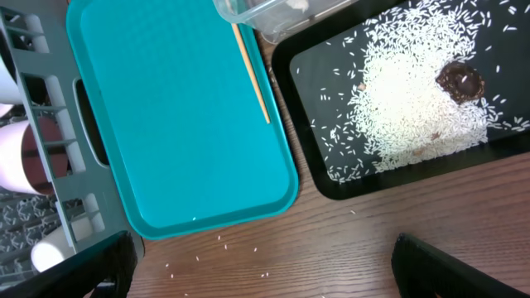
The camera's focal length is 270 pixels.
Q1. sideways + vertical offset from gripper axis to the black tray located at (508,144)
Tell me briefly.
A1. It's 9.3 inches right and 1.3 inches down.

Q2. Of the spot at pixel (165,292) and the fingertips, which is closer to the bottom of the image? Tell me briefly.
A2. The spot at pixel (165,292) is nearer the bottom of the image than the fingertips.

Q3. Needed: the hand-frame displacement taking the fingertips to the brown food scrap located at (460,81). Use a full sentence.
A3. The move that takes the tool tip to the brown food scrap located at (460,81), in its own frame, is 7.4 inches right, 0.9 inches up and 7.4 inches forward.

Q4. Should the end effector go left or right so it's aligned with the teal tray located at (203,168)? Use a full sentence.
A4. From the hand's current position, the teal tray located at (203,168) is to the left.

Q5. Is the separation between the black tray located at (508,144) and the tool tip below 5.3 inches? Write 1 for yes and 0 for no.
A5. 0

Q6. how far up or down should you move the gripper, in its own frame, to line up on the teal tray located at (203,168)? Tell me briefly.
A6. Shift 4.7 inches down.

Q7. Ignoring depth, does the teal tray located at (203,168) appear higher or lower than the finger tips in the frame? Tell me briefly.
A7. In the frame, the teal tray located at (203,168) appears higher than the finger tips.

